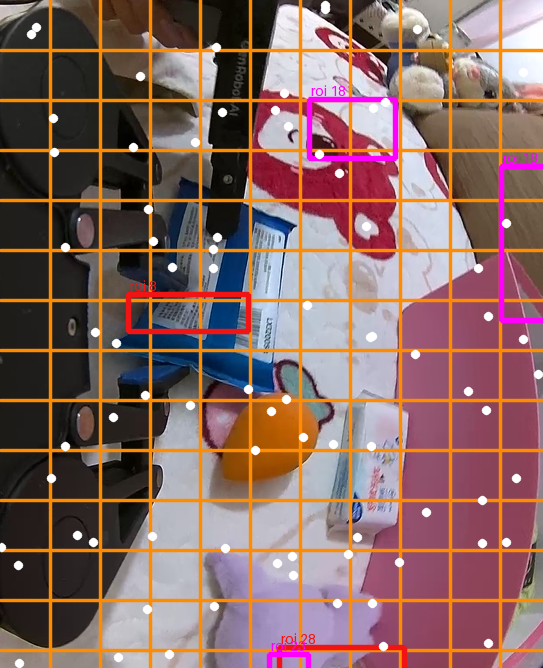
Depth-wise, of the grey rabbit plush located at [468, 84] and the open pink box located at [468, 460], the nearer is the open pink box.
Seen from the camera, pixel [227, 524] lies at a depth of 13.5 centimeters.
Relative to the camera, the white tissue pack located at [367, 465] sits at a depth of 16.9 centimeters.
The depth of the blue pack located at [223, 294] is 16.2 centimeters.
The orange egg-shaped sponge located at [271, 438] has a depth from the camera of 13.5 centimeters.
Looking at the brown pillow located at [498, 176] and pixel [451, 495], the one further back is the brown pillow located at [498, 176].
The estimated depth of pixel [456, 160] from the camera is 43.6 centimeters.
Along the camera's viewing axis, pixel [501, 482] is 11.9 centimeters out.
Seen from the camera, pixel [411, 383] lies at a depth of 20.9 centimeters.
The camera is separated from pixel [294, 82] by 33.0 centimeters.
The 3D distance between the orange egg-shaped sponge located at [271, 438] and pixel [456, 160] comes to 54.6 centimeters.
